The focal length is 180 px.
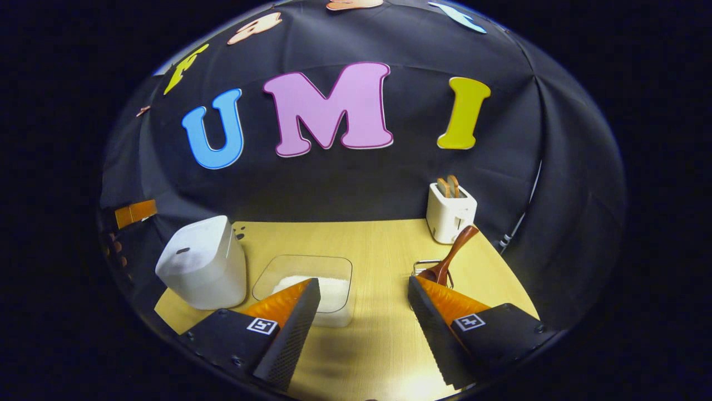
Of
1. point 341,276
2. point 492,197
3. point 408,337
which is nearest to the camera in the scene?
point 408,337

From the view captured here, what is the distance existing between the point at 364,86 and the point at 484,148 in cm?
47.2

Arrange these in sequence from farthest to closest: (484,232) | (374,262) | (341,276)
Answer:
1. (484,232)
2. (374,262)
3. (341,276)

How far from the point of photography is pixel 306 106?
0.408m

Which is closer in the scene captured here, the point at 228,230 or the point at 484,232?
the point at 228,230

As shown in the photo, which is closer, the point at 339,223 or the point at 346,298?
the point at 346,298

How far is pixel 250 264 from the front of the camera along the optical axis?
488mm

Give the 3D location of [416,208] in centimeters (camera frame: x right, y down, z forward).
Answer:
(23.8, 1.0, 67.7)

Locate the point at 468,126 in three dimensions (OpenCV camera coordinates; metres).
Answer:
(0.364, -0.295, 0.446)

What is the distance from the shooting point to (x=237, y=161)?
0.506 meters

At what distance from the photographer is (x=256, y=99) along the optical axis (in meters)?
0.377

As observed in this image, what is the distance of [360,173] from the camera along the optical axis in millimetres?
574

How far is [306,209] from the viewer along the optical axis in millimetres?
674

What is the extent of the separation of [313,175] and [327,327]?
19.67 inches

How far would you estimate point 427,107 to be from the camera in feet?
1.374

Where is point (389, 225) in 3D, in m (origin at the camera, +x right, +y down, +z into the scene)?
(0.129, 0.087, 0.690)

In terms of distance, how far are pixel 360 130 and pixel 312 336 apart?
0.594 metres

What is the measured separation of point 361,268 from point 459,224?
0.334m

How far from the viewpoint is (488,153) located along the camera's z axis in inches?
19.59

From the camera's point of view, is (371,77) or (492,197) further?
(492,197)

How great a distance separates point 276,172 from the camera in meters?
0.553

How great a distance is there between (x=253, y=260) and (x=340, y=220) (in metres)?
0.381

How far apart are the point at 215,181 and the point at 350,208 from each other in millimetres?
585
